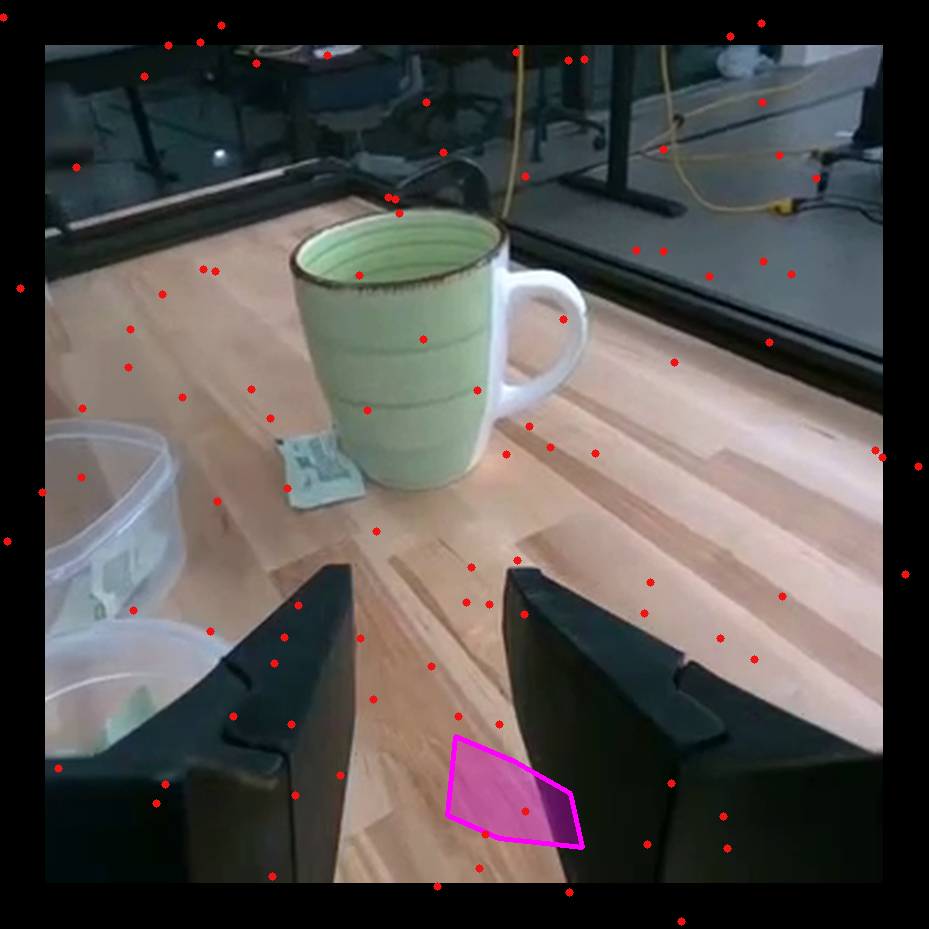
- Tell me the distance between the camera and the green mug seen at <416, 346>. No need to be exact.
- about 285 millimetres
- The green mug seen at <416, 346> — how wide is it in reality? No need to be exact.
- about 113 millimetres
